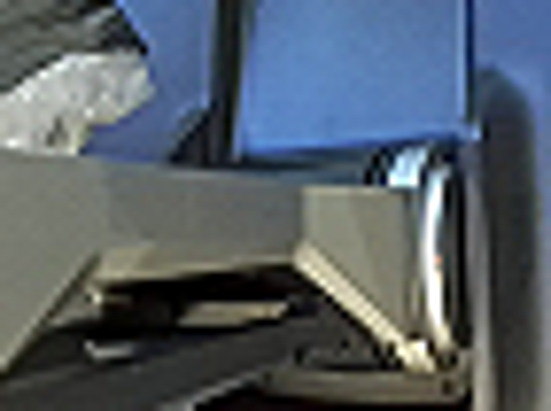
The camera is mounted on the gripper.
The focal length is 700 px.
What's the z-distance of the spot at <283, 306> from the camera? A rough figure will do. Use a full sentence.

From the viewpoint of this photo, the spot at <283, 306> is 28 centimetres away.

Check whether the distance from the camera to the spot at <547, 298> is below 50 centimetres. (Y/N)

Y

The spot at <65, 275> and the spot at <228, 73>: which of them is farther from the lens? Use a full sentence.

When the spot at <65, 275> and the spot at <228, 73> are compared by camera distance, the farther is the spot at <228, 73>.

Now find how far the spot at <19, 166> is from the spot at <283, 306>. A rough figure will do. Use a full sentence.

In the real scene, the spot at <283, 306> and the spot at <19, 166> are separated by 14 centimetres, point to point.

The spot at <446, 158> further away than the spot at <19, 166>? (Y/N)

Y

